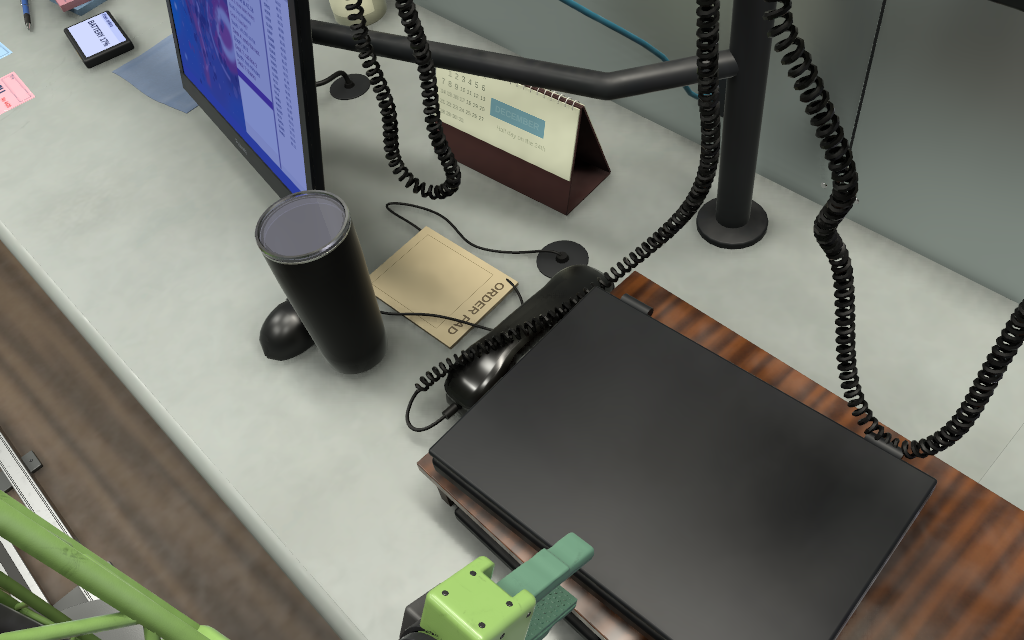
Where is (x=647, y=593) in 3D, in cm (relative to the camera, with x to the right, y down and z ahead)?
(9.8, 19.7, 62.4)

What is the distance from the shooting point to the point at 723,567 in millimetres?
629

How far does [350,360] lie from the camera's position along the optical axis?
0.893 meters

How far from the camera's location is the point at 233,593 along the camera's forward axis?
1812 millimetres

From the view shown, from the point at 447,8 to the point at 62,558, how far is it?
3.797 feet

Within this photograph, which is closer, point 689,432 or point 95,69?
point 689,432

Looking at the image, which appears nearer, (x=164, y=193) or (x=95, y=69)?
(x=164, y=193)

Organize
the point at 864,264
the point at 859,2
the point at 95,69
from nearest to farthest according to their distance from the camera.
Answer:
1. the point at 859,2
2. the point at 864,264
3. the point at 95,69

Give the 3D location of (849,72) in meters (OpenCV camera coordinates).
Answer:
(0.331, -0.243, 0.849)

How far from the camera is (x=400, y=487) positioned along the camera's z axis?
0.828 metres

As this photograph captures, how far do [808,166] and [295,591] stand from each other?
1358mm

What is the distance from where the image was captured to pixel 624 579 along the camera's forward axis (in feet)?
2.075

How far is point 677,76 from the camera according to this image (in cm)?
80.7

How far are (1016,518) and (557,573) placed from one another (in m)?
0.367

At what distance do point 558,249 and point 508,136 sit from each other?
154 millimetres

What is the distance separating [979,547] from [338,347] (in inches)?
23.20

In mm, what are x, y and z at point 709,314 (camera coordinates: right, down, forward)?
(208, -6, 911)

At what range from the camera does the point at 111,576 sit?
0.304 metres

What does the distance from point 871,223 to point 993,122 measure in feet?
0.641

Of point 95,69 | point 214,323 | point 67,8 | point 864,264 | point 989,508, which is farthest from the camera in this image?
point 67,8

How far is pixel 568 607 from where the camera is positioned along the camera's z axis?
24.50 inches

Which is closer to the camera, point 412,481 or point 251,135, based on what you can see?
point 412,481

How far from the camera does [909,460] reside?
2.302 ft
